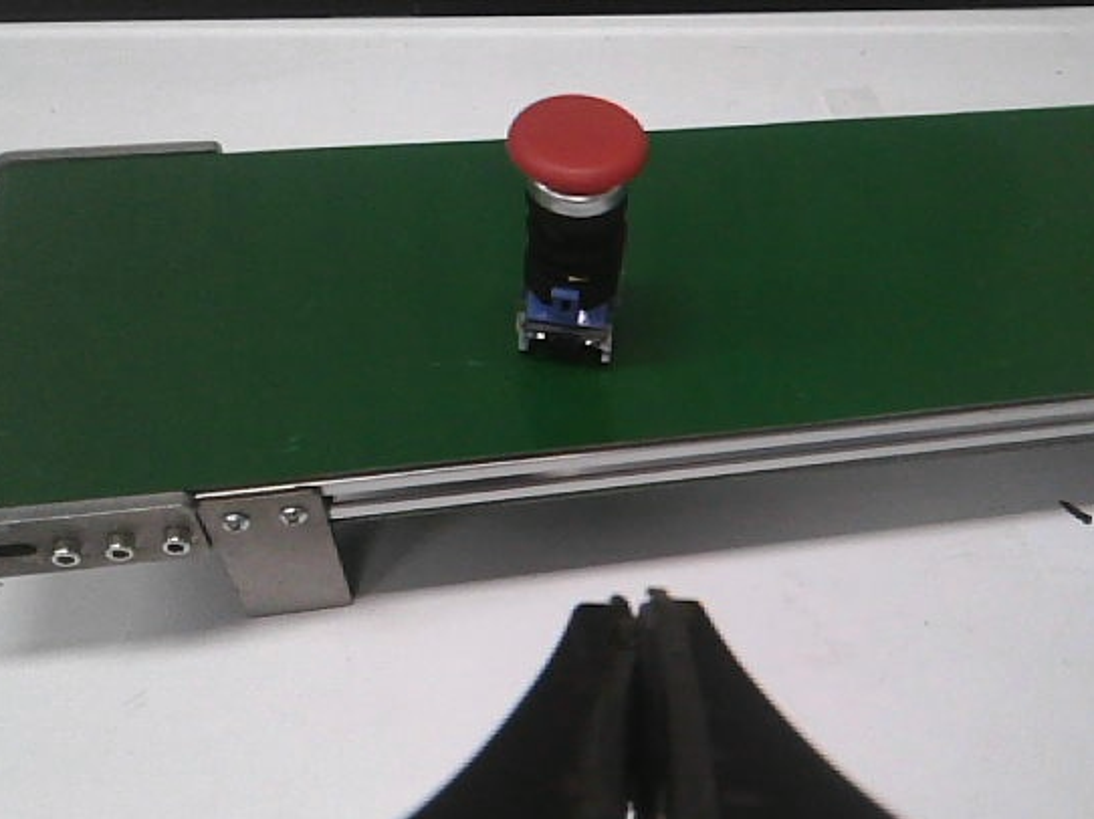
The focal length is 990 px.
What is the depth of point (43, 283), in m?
0.32
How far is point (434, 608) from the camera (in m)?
0.34
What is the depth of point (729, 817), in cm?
7.2
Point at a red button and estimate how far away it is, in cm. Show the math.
Pixel: (578, 142)
Edge pixels: (509, 145), (648, 145)
Size in the image = 648 - 509 = 139 px
Real size ≈ 3.8 cm
Depth = focal length * real size / size in the image = 990 * 3.8 / 139 = 27.1 cm
